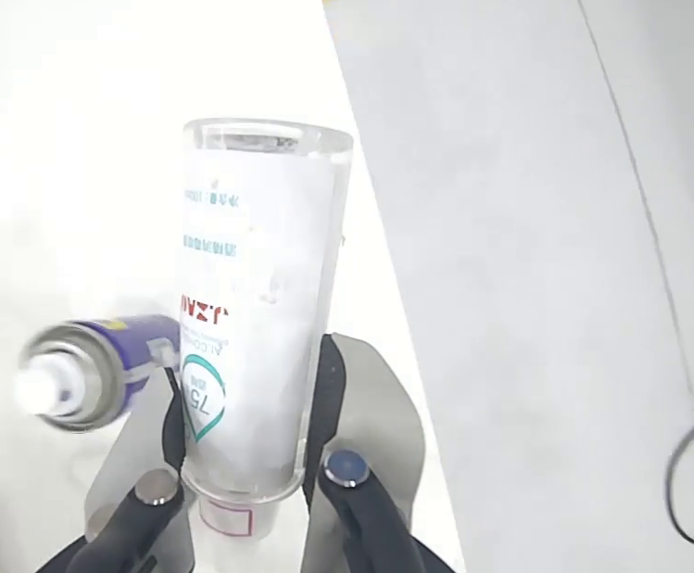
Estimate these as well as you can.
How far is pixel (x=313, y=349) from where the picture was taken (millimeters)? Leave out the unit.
100

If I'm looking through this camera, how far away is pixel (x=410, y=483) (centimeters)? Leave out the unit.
8.6

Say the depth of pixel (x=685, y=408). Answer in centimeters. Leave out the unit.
82.9

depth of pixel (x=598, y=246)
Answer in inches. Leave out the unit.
32.9

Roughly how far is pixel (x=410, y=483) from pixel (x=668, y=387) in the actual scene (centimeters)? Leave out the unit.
93.1

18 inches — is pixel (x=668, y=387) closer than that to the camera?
nope

